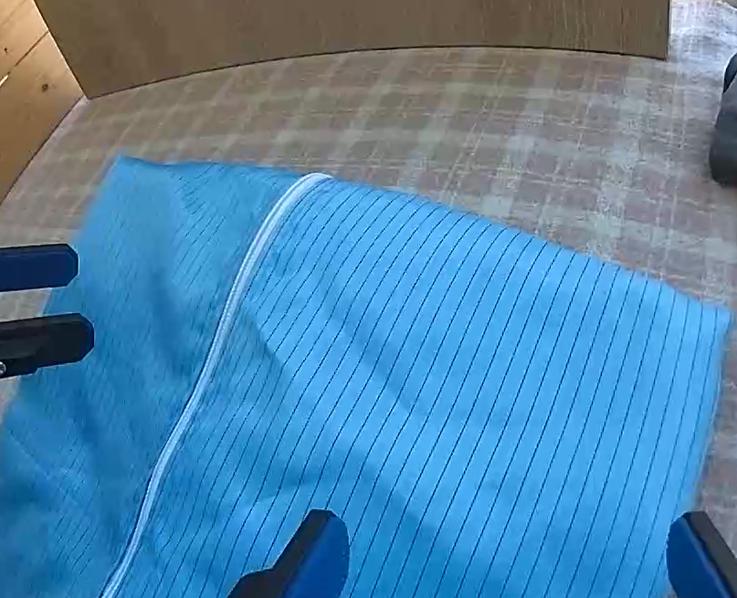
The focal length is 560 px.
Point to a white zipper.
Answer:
[215,349]

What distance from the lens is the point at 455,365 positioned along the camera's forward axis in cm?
17.3

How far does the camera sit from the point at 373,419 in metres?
0.172

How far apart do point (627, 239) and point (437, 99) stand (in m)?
0.138

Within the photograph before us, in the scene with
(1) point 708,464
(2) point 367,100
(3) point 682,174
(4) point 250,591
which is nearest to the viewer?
(4) point 250,591

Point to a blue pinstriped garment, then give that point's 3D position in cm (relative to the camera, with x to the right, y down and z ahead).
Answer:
(413, 402), at (1.4, 3.2, 17.2)

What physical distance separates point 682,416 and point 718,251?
0.265 feet

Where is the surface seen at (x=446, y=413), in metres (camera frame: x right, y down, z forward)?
(0.023, 0.034, 0.166)

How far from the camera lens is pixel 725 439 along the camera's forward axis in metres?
0.151

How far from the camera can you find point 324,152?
30.1cm

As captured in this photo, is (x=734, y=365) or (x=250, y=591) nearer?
(x=250, y=591)

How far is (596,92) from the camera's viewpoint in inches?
9.97

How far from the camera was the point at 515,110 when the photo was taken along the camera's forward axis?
10.40 inches

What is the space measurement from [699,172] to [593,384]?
12.1cm

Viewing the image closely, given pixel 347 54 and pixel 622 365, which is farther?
pixel 347 54

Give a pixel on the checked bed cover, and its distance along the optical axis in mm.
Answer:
(504, 146), 253 mm

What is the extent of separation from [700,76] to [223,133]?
0.951ft

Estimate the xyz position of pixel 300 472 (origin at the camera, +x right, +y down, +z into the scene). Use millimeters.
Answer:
(-23, 54, 174)

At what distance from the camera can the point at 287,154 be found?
31.4 cm

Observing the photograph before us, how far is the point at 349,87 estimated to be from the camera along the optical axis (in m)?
0.331
